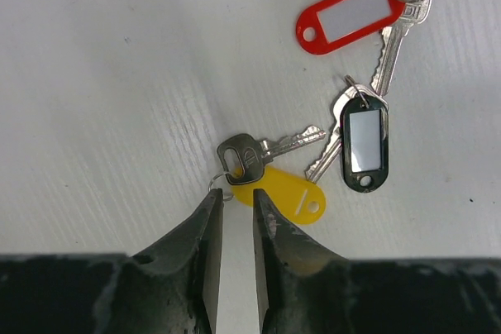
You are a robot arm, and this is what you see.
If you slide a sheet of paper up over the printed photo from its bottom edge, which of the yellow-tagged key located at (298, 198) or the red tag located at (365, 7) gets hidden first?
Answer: the yellow-tagged key
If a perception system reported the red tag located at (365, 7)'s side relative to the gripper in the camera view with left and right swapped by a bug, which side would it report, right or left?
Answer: left
